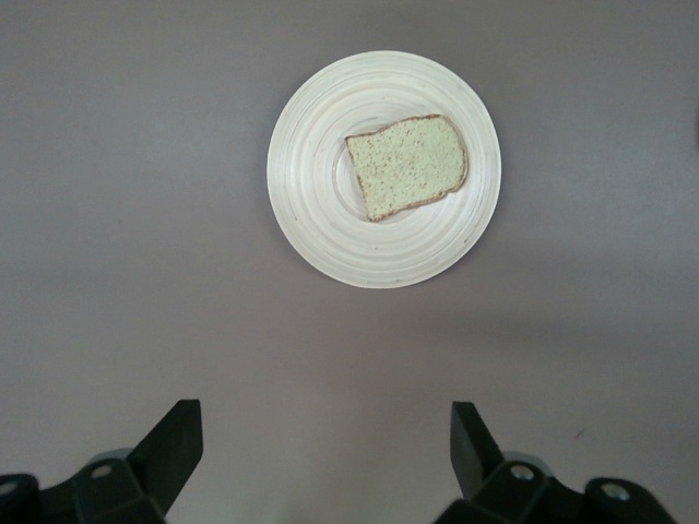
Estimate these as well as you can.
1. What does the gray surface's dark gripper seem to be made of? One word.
Metal
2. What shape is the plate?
Round and flat
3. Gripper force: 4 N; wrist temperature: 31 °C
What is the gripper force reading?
4 N
4. Determine whether the point at (558, 51) is positioned farther from the camera than the point at (283, 465). Write 1 for yes and 0 for no.
0
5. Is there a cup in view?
No, there is no cup in view.
6. How far from the camera would you say the round shallow wooden plate at (327, 236) is, in cm?
58.4cm.
